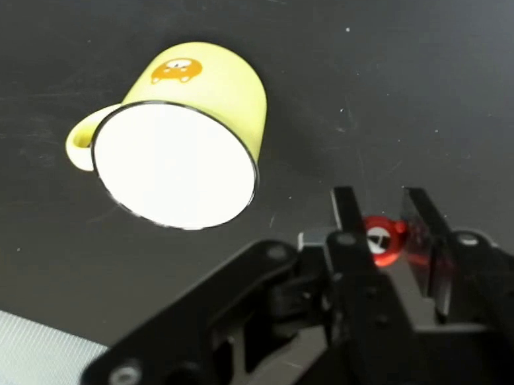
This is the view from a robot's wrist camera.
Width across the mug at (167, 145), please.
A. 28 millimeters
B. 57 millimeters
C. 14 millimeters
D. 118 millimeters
D
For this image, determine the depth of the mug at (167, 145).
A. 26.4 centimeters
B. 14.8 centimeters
A
